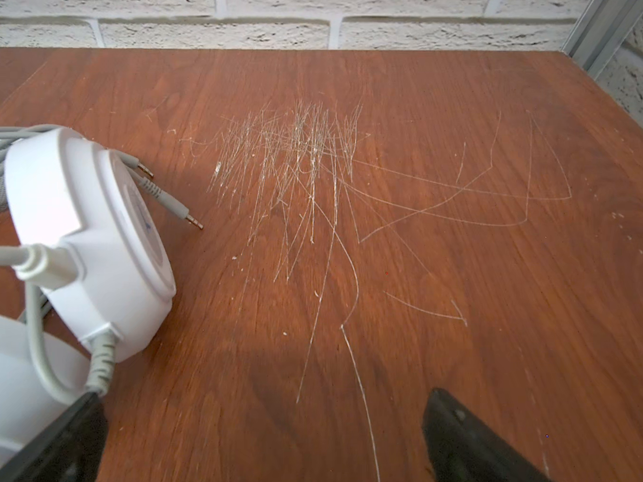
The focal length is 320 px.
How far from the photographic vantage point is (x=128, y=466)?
0.435 ft

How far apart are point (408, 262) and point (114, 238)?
16.6 cm

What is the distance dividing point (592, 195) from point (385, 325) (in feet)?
0.610

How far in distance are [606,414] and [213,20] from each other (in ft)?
1.533

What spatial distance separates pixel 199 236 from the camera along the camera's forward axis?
20.5cm

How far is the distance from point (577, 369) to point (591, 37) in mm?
387

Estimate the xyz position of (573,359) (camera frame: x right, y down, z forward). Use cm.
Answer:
(12.2, 5.4, 19.1)

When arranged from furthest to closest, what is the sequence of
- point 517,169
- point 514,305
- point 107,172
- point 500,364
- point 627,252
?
point 517,169
point 627,252
point 514,305
point 500,364
point 107,172

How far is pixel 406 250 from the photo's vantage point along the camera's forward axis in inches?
8.57

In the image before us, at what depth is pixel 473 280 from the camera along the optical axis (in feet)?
0.693

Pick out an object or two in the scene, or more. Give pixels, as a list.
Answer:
- white plugs (171, 203)

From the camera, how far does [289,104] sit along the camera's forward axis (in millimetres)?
303

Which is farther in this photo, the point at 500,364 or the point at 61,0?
the point at 61,0

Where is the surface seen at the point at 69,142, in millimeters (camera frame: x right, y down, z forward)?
(-100, -37, 110)

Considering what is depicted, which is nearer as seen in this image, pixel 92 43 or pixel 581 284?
pixel 581 284

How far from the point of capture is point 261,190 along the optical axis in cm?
23.4

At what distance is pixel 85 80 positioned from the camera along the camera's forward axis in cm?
30.2

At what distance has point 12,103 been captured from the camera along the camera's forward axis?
0.887 feet
